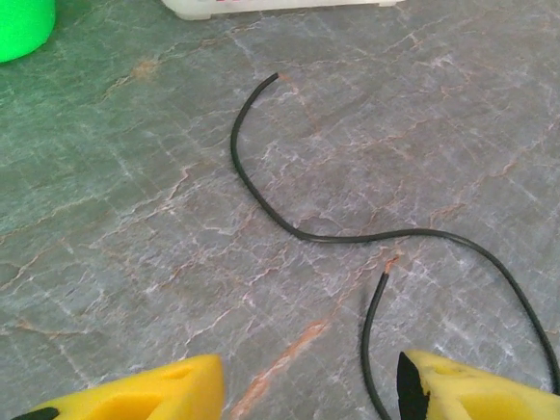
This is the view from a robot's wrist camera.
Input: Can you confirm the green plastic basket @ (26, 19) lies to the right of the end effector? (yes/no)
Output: no
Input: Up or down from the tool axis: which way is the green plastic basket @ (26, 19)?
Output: up
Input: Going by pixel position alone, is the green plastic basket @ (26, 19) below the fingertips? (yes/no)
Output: no
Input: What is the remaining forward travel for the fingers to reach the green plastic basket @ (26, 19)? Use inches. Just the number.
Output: 5.0
